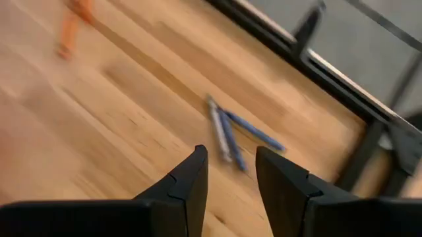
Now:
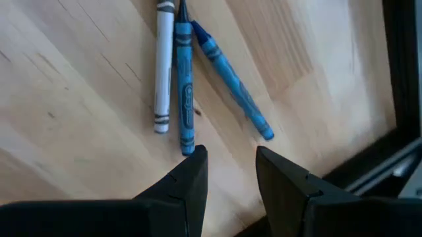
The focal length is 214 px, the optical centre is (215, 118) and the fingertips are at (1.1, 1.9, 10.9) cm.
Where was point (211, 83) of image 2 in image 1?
[242, 132]
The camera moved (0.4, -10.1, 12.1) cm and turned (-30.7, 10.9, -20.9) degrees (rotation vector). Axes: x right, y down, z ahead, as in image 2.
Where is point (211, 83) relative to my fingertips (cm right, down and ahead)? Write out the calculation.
Match in image 1: (242, 132)
Lens distortion: small
Without the rotation = (242, 132) rotated by (30.7, -10.9, 20.9) degrees = (217, 14)
Shift in y = 14 - 83 = -69 px
Pixels from centre = 14 - 118 = -104 px
Depth = (focal length * move down - pixels from centre * move ahead) / shift = (214 * (-10.1) - (-104) * 12.1) / (-69) = (-2161.4 - (-1258.4)) / (-69) = -903 / (-69) = 13.1 cm
Right of the camera = (x - centre x) * depth / focal length = (211 - 215) * 13.1 / 214 = -0.2 cm
Down from the camera = (y - centre y) * depth / focal length = (83 - 118) * 13.1 / 214 = -2.1 cm
Offset = (right, down, depth) - fingertips = (-0.2, -2.1, 13.1) - (1.1, 1.9, 10.9) = (-1.3, -4.0, 2.2) cm
Would closing now pinch that exact spot? no
